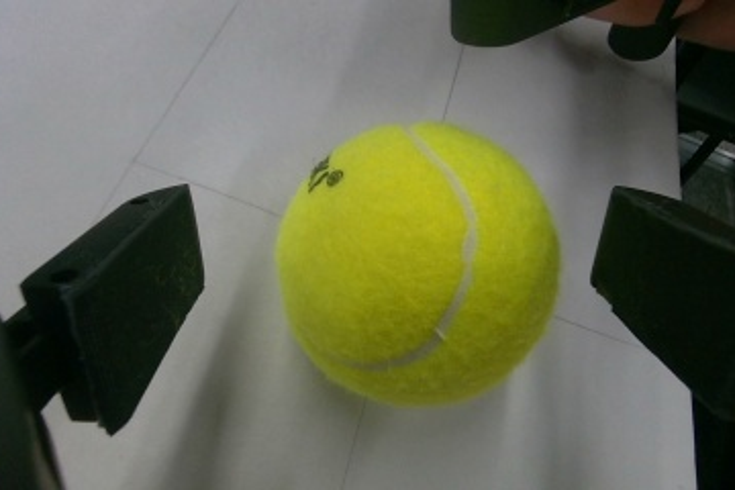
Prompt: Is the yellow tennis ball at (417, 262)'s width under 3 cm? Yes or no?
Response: no

